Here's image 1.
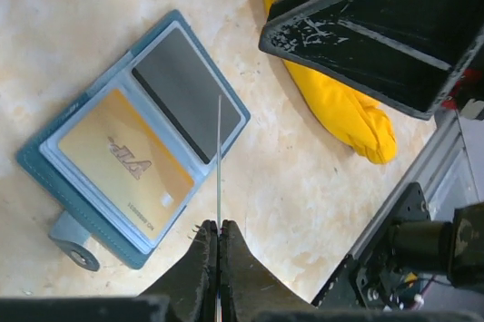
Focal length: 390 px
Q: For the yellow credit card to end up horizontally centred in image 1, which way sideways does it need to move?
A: Right
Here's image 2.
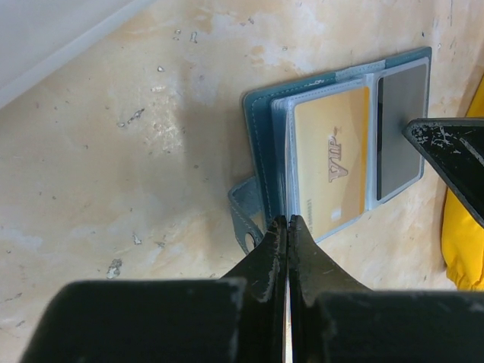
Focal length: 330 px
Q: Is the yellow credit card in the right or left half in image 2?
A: Right
